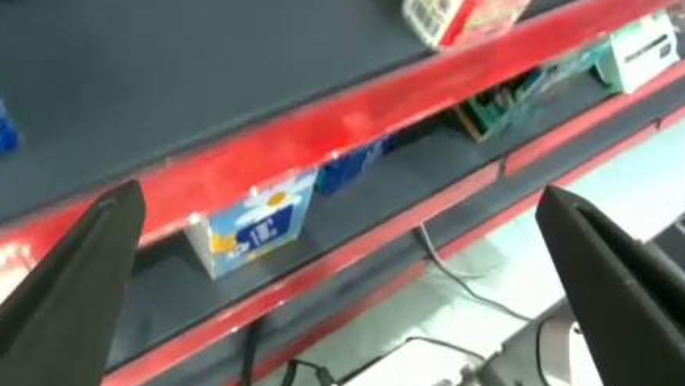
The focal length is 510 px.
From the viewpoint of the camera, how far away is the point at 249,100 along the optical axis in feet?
1.036

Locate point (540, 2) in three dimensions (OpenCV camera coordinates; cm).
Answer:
(15.3, -14.9, 41.9)

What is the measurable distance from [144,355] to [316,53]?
18.51 inches

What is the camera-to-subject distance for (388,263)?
4.093 ft

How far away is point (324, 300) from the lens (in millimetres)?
1172

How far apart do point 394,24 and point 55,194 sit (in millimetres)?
252

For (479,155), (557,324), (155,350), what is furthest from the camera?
(479,155)

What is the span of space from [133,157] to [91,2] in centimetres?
12.1

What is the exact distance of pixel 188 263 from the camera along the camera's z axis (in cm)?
67.8

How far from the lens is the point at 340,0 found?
373mm

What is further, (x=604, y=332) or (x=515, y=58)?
(x=515, y=58)

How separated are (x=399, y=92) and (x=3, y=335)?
0.311 metres

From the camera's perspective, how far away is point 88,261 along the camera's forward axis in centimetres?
9.2

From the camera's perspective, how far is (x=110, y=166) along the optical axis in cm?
27.4

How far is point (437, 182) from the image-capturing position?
845 millimetres

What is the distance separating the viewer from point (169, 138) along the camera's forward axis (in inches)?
11.45

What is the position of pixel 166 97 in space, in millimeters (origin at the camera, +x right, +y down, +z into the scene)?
(-107, -57, 303)

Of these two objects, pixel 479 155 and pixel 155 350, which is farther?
pixel 479 155

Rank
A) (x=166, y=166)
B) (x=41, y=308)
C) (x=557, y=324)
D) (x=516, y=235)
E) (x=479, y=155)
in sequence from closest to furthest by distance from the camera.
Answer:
(x=41, y=308)
(x=166, y=166)
(x=557, y=324)
(x=479, y=155)
(x=516, y=235)

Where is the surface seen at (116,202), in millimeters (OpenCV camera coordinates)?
(-49, 2, 106)

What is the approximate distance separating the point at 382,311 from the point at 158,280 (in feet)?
2.510

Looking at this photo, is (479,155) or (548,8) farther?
(479,155)

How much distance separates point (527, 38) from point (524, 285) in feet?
3.822
